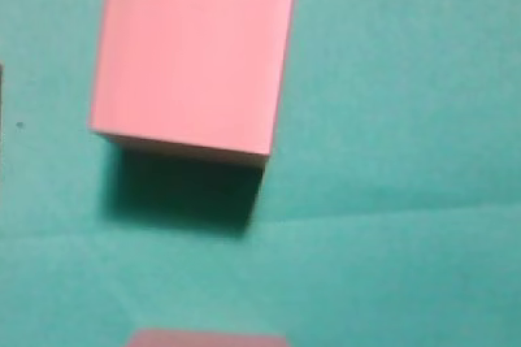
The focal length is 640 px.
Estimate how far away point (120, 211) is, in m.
0.130
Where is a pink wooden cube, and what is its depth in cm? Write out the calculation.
Position in the image: (195, 29)
Edges: (101, 38), (284, 63)
Apparent size = sqrt((284 - 101)^2 + (63 - 38)^2) = 185 px
Physical size: about 2.9 cm
Depth = focal length * physical size / apparent size = 640 * 2.9 / 185 = 10.0 cm
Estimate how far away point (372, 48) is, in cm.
12.7
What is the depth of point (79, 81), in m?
0.130
